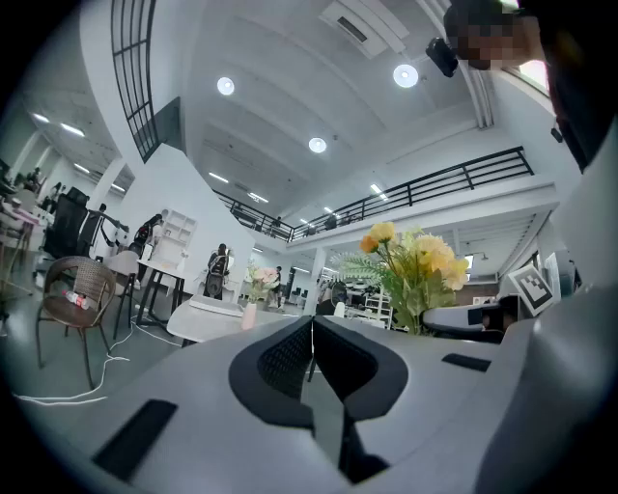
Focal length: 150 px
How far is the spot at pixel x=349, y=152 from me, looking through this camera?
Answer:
Its depth is about 4744 mm.
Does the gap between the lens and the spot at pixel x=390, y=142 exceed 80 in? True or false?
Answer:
true
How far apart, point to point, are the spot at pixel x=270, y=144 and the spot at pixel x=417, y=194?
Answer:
Approximately 5403 mm.
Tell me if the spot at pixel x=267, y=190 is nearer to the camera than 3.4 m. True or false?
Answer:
false
